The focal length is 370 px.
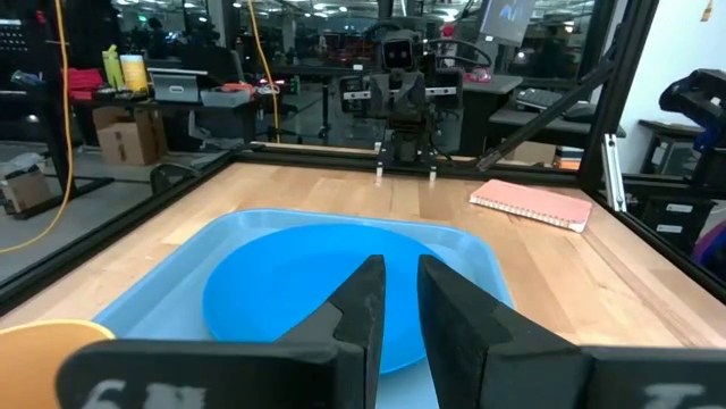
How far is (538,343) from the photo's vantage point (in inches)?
2.29

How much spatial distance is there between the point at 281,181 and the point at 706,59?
321.1cm

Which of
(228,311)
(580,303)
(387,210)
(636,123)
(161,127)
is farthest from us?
(161,127)

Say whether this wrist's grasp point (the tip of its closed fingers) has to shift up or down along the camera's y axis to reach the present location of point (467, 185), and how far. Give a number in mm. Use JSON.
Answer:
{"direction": "up", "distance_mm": 63}

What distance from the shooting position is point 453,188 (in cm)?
71.5

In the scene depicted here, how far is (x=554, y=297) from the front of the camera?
0.41 metres

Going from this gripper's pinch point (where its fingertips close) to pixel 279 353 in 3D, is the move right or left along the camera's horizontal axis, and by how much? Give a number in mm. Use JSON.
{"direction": "left", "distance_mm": 18}

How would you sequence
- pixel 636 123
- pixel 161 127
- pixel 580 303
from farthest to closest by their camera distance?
1. pixel 161 127
2. pixel 636 123
3. pixel 580 303

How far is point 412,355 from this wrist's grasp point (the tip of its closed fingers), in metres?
0.21

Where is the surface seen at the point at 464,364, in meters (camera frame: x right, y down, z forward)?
(0.018, 0.029, 0.068)

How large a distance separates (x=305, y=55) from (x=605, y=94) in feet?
10.27

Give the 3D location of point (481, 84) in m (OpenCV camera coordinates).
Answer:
(0.366, -0.391, 1.163)

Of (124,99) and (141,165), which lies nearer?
(124,99)

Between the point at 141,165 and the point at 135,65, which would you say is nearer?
the point at 135,65

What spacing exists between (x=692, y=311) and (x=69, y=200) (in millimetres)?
2936

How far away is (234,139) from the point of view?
2541mm

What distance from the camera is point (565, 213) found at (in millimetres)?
601

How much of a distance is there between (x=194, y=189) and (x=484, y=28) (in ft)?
2.91

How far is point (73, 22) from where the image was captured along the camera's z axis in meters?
2.63

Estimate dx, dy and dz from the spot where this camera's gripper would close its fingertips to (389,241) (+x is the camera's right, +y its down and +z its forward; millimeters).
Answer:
(19, 22, 346)

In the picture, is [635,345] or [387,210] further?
[387,210]

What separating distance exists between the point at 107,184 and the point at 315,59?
2.00 meters

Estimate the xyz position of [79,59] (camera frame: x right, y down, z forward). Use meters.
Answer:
(-1.869, -0.966, 2.370)

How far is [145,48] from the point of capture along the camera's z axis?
10.882 feet

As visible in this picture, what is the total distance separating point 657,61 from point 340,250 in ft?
10.58

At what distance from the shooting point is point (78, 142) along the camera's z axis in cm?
306.7

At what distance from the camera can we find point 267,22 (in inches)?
131.04
